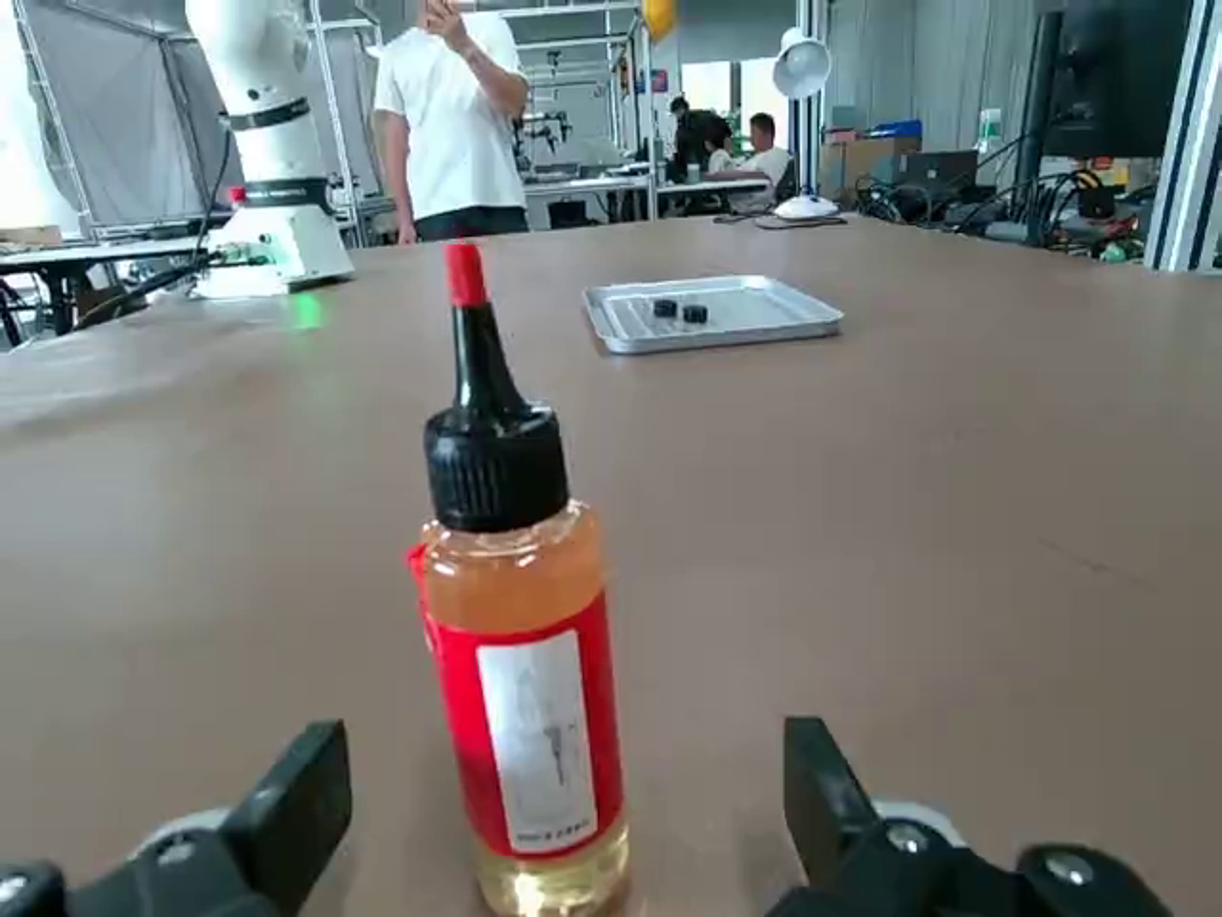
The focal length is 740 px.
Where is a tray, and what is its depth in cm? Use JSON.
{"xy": [764, 325], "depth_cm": 56.6}
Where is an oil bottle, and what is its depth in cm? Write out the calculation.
Position in the image: (522, 707)
Endpoints: (421, 589), (601, 572)
Size in pixels = √((601 − 421)² + (589 − 572)²) = 181 px
Physical size ≈ 3.1 cm
Distance from the camera = focal length × physical size / size in pixels = 740 × 3.1 / 181 = 12.7 cm
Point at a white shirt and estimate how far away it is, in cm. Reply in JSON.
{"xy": [447, 115], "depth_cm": 227.3}
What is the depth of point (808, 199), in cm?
157.4
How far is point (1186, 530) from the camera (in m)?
0.267
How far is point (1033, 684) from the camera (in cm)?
19.9
